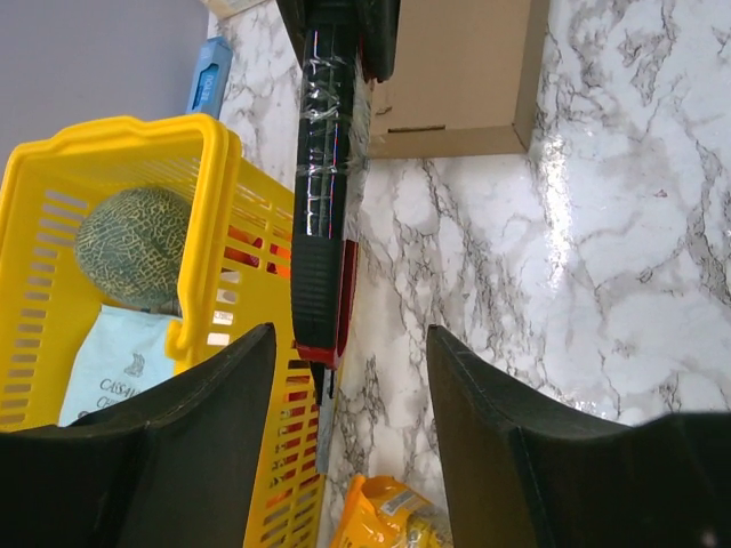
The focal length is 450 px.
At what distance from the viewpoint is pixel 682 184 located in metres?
0.357

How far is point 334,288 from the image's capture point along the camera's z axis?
0.139m

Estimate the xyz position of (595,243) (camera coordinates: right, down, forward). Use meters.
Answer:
(0.196, -0.031, 0.383)

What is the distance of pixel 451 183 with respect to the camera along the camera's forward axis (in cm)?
46.0

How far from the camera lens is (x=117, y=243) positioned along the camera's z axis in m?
0.394

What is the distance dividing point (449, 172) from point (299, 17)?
351 millimetres

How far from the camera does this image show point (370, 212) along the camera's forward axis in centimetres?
50.5

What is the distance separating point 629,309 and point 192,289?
335 millimetres

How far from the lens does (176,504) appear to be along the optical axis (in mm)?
75

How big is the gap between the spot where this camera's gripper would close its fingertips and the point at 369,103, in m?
0.078

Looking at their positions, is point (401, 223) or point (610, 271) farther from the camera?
point (401, 223)

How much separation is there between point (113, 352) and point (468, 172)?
0.418m

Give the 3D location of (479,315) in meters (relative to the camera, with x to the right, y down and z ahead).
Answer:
(0.105, 0.034, 0.426)

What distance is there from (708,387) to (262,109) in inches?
23.31

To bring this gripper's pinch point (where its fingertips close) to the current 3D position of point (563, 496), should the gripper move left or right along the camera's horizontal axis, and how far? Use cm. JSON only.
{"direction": "right", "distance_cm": 3.0}

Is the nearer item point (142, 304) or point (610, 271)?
point (610, 271)

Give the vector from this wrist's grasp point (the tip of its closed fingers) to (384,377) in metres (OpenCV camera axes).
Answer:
(0.023, 0.084, 0.319)

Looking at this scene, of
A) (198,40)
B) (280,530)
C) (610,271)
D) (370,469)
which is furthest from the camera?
(198,40)

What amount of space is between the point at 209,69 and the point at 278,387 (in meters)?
0.517

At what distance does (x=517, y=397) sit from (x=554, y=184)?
0.368 meters

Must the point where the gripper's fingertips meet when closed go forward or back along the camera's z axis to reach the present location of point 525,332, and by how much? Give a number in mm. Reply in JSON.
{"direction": "forward", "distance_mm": 253}

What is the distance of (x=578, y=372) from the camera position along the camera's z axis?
37.6 centimetres

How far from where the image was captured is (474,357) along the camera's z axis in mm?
111

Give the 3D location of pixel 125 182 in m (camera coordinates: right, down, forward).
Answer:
(-0.251, -0.100, 0.457)

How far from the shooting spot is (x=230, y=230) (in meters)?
0.324

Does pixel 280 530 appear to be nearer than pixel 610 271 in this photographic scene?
No

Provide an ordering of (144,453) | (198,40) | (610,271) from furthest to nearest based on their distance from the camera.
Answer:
(198,40), (610,271), (144,453)
